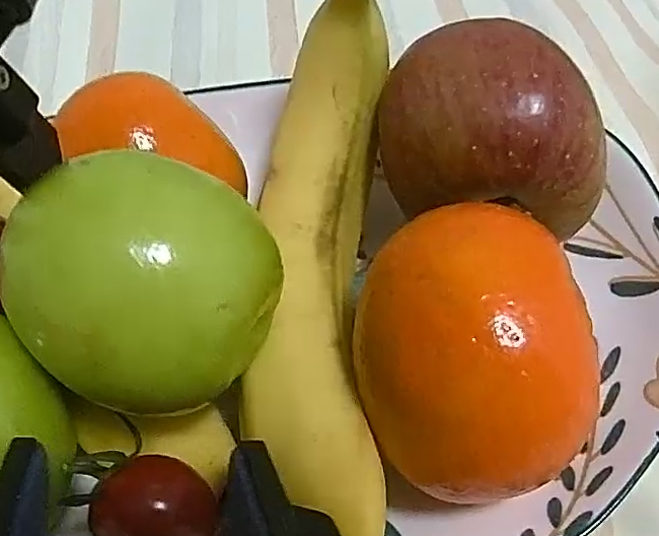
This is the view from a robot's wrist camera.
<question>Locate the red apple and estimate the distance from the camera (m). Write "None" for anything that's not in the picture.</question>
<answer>(491, 125), 0.145 m</answer>
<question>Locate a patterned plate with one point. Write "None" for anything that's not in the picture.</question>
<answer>(647, 257)</answer>
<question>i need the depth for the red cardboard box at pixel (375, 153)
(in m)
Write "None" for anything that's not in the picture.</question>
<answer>None</answer>
